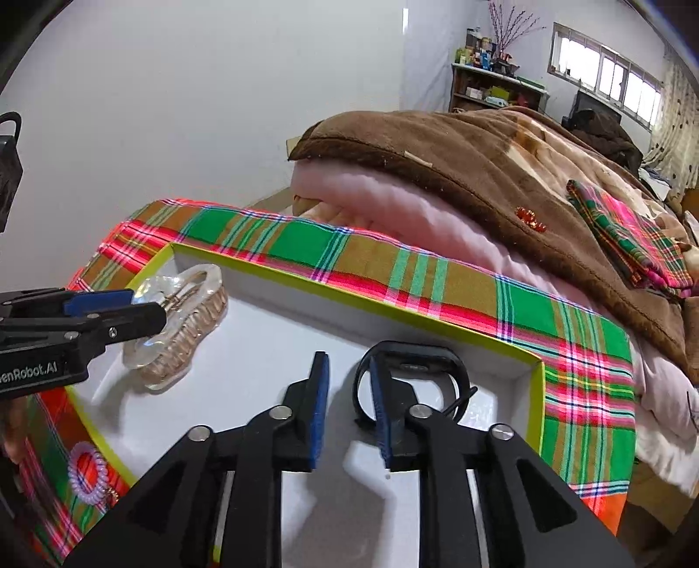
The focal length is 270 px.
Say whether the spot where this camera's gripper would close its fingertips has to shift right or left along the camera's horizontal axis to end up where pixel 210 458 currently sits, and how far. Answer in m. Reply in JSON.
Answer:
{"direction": "left", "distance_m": 0.037}

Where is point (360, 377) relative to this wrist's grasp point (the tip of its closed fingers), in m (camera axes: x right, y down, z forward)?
(0.006, 0.010, 0.014)

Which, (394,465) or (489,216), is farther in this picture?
(489,216)

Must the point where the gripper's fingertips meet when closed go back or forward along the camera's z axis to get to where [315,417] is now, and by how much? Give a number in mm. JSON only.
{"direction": "back", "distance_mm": 54}

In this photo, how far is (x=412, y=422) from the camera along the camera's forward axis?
7.1 cm

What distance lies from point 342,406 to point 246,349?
71 millimetres

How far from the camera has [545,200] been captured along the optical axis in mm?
342

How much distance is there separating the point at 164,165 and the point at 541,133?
4.001 ft

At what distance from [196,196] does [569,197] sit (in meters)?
1.098

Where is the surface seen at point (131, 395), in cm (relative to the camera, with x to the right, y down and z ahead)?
(-15.2, 7.2, 13.4)

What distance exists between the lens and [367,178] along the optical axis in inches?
12.75

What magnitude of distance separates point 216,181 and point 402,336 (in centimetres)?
95.7

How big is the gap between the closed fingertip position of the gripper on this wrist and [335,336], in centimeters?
3.9

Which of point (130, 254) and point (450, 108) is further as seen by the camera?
point (450, 108)

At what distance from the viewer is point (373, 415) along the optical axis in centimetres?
13.5

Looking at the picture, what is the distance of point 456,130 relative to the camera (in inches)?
15.37

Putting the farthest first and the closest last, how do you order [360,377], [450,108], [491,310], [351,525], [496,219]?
[450,108] > [496,219] > [491,310] > [360,377] > [351,525]

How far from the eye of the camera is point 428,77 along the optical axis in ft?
4.198

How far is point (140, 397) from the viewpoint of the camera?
13.4 cm

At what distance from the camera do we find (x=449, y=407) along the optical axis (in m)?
0.119

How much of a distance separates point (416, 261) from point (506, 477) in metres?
0.175

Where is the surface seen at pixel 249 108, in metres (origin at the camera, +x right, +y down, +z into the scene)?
(-0.350, -0.660, 0.743)

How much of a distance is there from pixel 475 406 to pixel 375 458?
0.065 metres

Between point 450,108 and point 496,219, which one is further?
point 450,108

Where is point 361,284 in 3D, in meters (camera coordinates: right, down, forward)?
(0.010, -0.007, 0.192)

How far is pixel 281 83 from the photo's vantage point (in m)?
0.758

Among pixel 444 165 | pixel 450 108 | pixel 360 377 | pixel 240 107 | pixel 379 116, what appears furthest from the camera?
pixel 450 108
